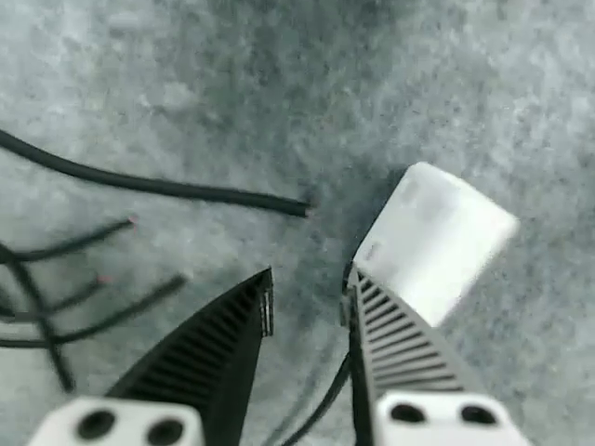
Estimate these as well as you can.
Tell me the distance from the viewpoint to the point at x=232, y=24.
The point at x=232, y=24 lies at roughly 12.8 cm from the camera.
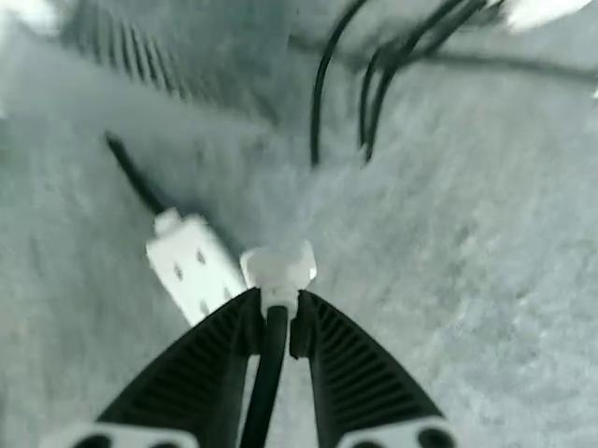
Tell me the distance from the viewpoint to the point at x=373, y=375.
The point at x=373, y=375 lies at roughly 9.3 cm from the camera.
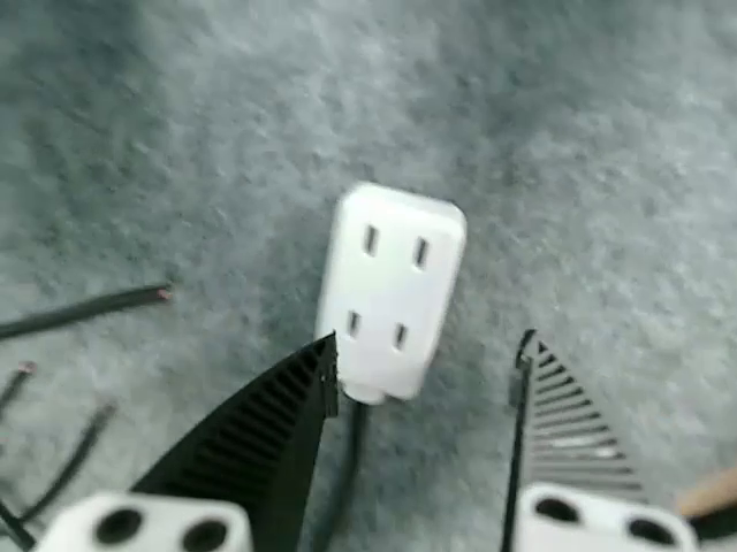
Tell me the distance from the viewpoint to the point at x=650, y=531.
The point at x=650, y=531 lies at roughly 7.0 cm from the camera.
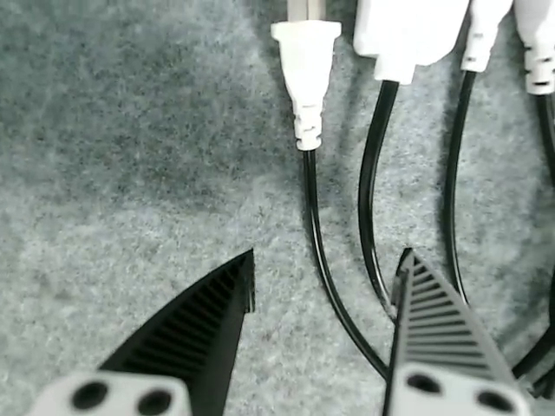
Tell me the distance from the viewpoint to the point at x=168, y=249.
The point at x=168, y=249 lies at roughly 14.4 cm from the camera.
